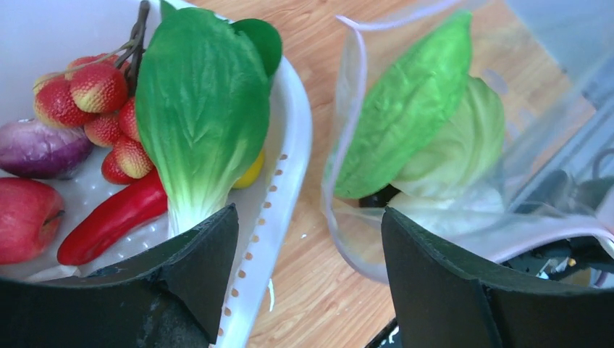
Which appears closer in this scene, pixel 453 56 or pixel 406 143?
pixel 453 56

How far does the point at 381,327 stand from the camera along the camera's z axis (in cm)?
35.1

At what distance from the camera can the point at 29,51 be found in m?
0.261

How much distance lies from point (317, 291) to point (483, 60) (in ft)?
1.324

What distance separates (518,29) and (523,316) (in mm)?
579

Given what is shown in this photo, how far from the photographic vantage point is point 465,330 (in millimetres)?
70

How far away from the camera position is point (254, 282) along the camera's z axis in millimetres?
195

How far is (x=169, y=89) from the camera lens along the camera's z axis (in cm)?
20.6

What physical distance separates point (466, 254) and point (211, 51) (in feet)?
0.589

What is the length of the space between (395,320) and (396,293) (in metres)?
0.268

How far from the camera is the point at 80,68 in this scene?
236 millimetres

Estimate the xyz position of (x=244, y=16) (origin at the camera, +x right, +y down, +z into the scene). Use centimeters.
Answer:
(-8.8, -20.5, 39.8)

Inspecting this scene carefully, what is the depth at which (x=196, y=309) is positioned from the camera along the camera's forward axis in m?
0.095

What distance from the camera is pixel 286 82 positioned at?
228 mm

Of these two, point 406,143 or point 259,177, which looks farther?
point 259,177

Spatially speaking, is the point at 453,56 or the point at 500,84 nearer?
the point at 453,56

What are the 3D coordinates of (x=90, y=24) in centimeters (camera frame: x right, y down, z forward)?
(-18.3, -12.6, 25.5)
